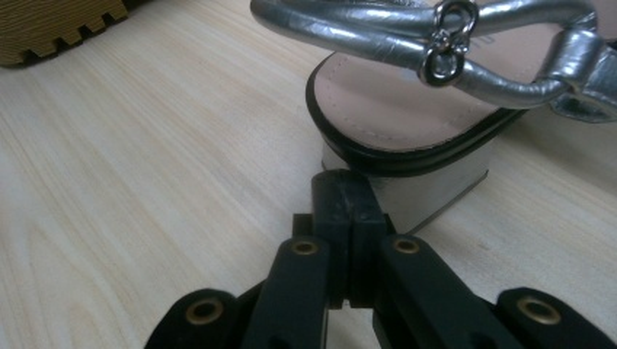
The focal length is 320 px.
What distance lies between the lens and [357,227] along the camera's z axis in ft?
0.244

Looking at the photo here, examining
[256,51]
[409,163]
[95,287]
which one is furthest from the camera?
[256,51]

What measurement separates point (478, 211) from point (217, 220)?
4.15 inches

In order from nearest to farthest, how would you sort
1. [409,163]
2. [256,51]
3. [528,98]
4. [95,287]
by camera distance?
[528,98], [409,163], [95,287], [256,51]

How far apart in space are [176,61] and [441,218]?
174mm

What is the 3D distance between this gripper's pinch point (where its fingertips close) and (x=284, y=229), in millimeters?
29

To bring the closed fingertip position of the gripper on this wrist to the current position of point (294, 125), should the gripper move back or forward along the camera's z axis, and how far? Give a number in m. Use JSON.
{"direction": "forward", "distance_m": 0.044}

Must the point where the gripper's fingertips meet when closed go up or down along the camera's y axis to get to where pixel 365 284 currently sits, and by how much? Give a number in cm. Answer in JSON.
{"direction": "down", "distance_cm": 2.0}

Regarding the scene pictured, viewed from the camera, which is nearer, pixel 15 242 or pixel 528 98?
pixel 528 98

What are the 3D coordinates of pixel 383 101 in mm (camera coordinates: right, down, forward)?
(22, -21, 92)

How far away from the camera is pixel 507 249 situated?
114mm

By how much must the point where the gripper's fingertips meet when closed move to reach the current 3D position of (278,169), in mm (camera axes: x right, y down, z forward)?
(-22, -9, 32)

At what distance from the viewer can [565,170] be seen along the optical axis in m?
0.127

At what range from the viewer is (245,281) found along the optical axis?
0.393ft

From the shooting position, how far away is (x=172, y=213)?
0.139 m

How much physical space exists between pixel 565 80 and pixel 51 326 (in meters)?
0.184

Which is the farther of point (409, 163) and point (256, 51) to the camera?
point (256, 51)

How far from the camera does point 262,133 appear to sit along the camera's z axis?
156 mm

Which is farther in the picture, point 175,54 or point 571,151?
point 175,54

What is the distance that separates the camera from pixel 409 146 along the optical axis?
0.083 m

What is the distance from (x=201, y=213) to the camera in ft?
0.451

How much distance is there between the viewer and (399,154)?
0.083 m

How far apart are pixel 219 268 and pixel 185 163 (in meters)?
0.056

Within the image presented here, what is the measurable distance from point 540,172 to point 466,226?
40mm

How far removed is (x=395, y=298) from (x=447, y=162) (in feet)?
0.140

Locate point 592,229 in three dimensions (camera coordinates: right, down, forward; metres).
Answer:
(0.104, 0.020, 0.114)

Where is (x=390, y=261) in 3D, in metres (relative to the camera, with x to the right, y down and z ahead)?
(0.017, 0.018, 0.065)
